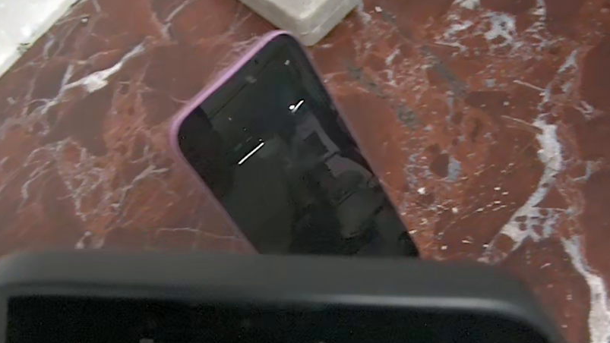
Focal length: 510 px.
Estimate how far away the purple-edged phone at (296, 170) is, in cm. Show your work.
Real size ≈ 6.9 cm
Endpoints: (225, 211), (353, 139)
Apparent size = √((353 - 225)² + (211 - 139)²) = 147 px
Distance = focal length · real size / apparent size = 510 · 6.9 / 147 = 23.9 cm
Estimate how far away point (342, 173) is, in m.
0.246
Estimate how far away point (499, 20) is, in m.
0.383
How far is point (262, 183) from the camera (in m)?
0.231
